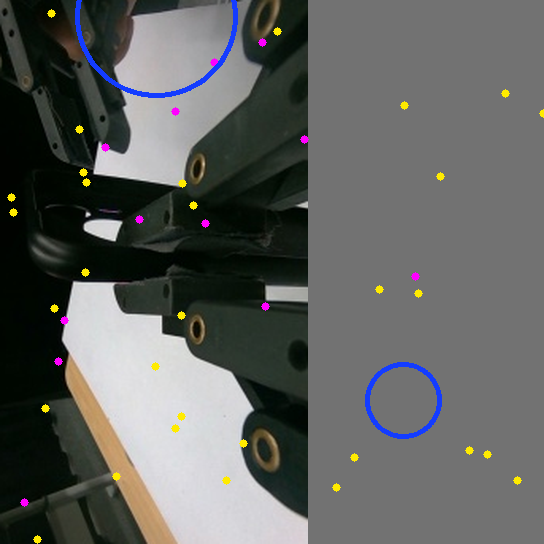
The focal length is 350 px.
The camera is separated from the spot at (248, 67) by 29.7 cm.
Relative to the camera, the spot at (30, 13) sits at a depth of 19.7 cm.
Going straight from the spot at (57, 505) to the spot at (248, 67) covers 182.6 cm.
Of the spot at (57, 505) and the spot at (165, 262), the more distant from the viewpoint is the spot at (57, 505).
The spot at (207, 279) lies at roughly 8.6 cm from the camera.
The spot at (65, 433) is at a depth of 227.8 cm.
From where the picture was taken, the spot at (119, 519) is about 173.1 cm away.
